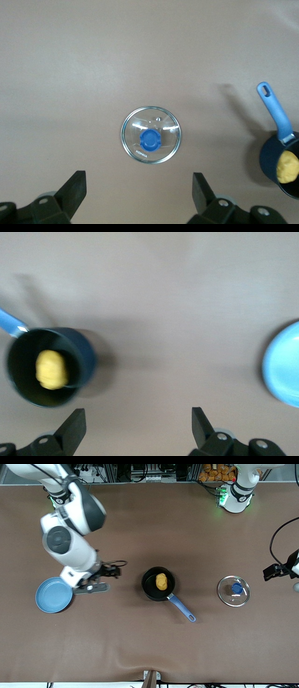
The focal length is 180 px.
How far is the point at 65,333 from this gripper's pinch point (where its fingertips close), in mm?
265

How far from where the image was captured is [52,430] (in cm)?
48.9

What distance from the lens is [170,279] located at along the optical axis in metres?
0.389

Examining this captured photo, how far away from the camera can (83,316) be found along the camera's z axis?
42.2cm

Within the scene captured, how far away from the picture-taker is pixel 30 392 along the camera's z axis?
389 mm

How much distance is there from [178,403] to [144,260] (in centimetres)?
33.8

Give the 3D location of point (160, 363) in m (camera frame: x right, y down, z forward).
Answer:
(0.023, 0.045, 0.426)

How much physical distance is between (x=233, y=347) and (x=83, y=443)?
1.507 feet

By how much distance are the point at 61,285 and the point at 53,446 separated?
1.312 ft

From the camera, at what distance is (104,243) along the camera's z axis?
1.275 ft

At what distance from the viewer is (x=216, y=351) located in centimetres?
40.7

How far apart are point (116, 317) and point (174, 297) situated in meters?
0.139

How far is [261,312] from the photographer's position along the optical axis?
38.2 cm

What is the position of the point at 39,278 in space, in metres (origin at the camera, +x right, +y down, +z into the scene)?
(-0.259, -0.154, 0.416)

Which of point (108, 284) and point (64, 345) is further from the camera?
point (64, 345)

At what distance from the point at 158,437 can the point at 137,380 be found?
160mm

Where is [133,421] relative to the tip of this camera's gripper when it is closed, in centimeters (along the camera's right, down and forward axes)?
(-3.2, 13.6, 29.6)

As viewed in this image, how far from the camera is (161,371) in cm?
42.9

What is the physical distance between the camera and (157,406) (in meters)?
0.446

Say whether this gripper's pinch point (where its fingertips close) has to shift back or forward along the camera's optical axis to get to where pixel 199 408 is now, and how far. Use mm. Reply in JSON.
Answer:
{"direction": "back", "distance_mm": 21}

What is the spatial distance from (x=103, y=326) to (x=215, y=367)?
10.82 inches

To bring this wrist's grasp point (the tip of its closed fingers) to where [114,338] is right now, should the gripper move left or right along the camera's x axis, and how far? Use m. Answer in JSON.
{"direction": "left", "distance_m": 0.074}

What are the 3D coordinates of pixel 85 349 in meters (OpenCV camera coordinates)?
(-0.141, 0.011, 0.392)

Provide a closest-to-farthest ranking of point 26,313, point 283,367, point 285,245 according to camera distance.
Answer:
point 285,245 → point 283,367 → point 26,313

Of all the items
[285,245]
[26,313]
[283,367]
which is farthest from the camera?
[26,313]

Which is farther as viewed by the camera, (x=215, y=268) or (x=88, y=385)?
(x=88, y=385)
